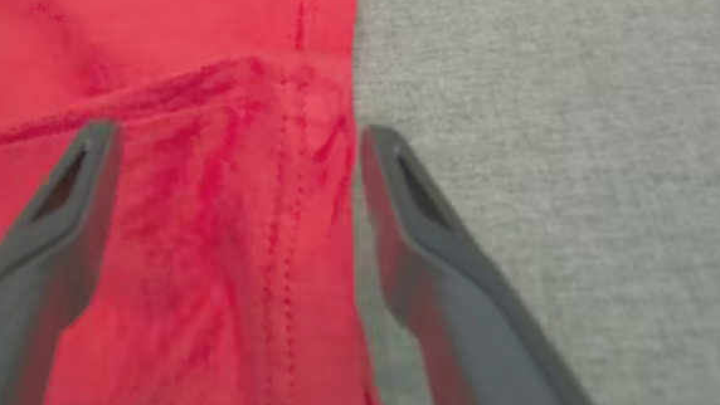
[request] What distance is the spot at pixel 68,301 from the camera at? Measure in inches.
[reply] Somewhere near 3.1 inches.
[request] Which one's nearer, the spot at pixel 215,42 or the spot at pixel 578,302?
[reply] the spot at pixel 578,302
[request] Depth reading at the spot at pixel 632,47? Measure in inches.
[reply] Depth: 6.5 inches.
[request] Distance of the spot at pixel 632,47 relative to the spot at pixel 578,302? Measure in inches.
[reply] 2.8 inches
